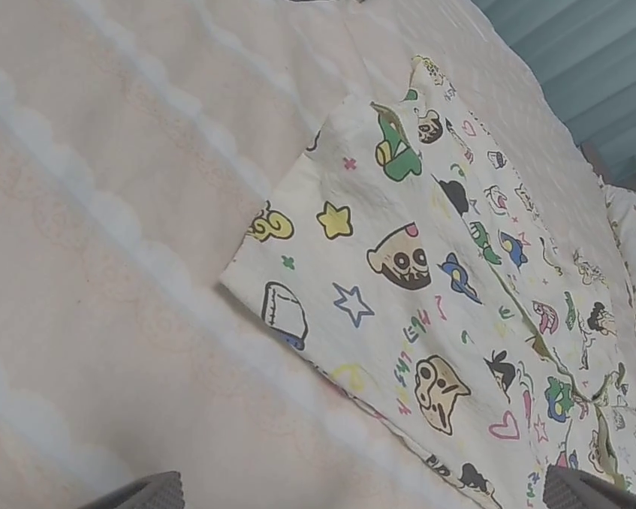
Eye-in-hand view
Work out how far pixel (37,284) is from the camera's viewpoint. 12.6 cm
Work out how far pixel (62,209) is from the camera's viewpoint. 14.1 cm
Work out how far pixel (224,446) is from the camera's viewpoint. 14.4 cm
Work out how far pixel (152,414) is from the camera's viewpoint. 13.4 cm
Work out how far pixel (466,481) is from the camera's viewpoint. 20.0 cm
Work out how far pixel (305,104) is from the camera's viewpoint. 26.3 cm
